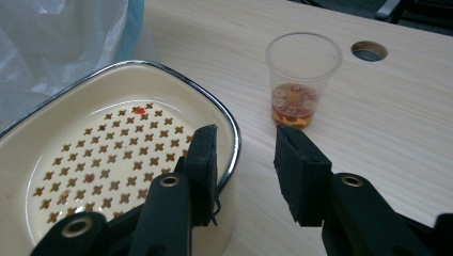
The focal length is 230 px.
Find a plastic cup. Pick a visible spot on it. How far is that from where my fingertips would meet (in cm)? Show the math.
Where the fingertips would meet: at (244, 141), depth ≈ 11.2 cm
Plastic cup: at (302, 53), depth ≈ 24.7 cm
Forward = object depth − fingertip depth = 24.7 − 11.2 = 13.5 cm
Right of the fingertips ≈ 7.3 cm
Down from the fingertips ≈ -8.5 cm
Straight-line distance = √(forward² + right² + down²) = √(13.5² + 7.3² + (-8.5)²) = 17.5 cm
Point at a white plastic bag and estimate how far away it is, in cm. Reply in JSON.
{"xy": [66, 36], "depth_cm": 21.0}
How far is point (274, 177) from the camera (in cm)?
24.6
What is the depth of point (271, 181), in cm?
24.4
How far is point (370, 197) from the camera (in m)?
0.061
